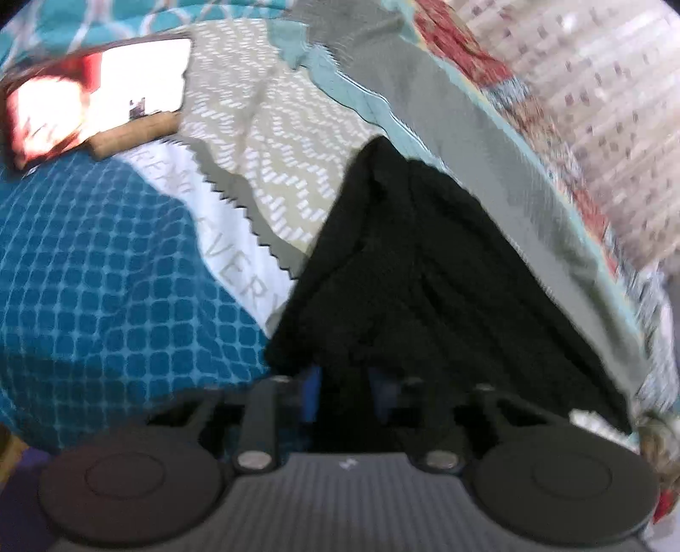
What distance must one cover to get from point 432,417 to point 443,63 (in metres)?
0.69

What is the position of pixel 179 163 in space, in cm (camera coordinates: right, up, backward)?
(-11.1, 8.4, -17.6)

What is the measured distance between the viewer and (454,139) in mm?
486

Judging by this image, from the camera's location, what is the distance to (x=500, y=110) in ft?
2.13

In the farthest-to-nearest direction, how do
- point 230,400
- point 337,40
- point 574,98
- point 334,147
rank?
point 574,98
point 337,40
point 334,147
point 230,400

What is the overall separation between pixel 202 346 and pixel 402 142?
373 millimetres

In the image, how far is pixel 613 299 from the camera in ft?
1.86

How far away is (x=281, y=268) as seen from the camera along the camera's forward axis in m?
0.18

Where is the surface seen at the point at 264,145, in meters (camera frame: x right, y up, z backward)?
(-0.067, 0.118, -0.233)

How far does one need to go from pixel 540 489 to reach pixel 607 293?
78.2cm

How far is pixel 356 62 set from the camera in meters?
0.43

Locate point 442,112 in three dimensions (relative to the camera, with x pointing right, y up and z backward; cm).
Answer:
(17.2, 32.1, -48.6)

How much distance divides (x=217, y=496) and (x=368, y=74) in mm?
560

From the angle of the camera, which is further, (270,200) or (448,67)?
(448,67)

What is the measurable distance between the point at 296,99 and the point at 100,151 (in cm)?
23.3

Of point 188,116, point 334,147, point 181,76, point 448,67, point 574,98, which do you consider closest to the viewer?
point 181,76

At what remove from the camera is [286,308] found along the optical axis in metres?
0.17

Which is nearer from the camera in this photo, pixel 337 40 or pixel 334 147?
pixel 334 147

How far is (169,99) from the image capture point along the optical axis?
18.6 centimetres

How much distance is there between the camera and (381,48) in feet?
1.48

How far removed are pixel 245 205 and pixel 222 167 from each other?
3.9 cm

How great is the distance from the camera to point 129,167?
0.16 m

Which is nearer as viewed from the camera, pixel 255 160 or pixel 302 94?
pixel 255 160
